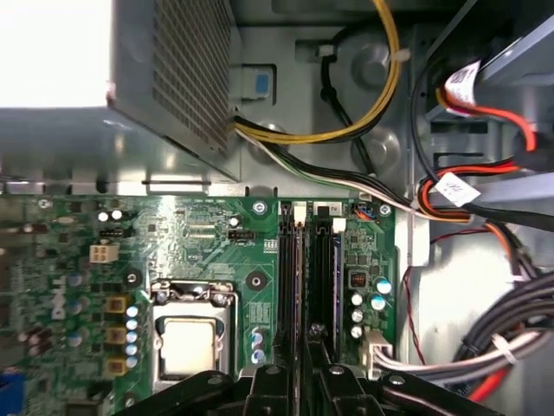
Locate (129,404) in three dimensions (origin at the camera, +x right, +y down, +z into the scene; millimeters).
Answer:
(-88, 115, 204)

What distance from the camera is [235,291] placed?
0.20 meters

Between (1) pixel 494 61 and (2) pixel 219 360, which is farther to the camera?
(2) pixel 219 360

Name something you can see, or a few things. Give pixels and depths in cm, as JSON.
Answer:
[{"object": "processor socket", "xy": [191, 342], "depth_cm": 19.7}]

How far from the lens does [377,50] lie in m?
0.21

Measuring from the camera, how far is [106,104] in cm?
6.3

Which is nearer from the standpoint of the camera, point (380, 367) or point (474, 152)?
point (380, 367)

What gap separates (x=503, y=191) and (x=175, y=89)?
0.11 m

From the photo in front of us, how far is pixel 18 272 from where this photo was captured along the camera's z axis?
0.21 metres

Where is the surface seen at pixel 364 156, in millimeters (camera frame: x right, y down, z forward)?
(53, -34, 206)

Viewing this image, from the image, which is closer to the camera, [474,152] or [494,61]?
[494,61]

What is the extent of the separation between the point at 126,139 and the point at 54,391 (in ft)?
0.65

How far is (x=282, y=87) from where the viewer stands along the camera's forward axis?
0.699ft

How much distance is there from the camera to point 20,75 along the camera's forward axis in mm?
63

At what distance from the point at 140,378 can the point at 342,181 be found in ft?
0.55

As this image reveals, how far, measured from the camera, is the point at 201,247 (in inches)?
8.03

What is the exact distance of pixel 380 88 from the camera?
0.687 feet

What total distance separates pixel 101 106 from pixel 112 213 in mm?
150
